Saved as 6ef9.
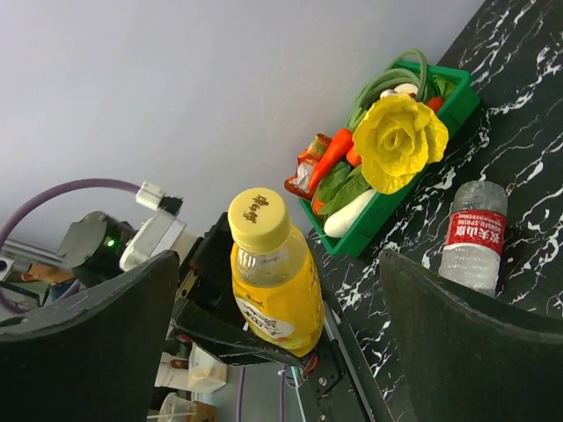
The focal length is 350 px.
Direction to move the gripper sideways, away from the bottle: left.
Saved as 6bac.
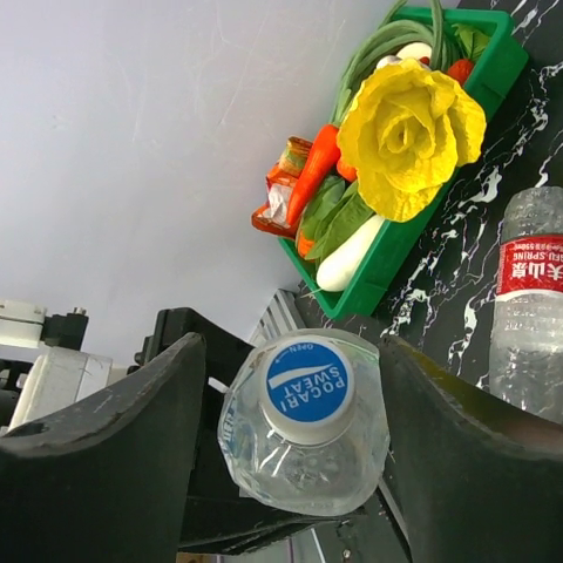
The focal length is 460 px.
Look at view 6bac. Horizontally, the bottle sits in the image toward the right.
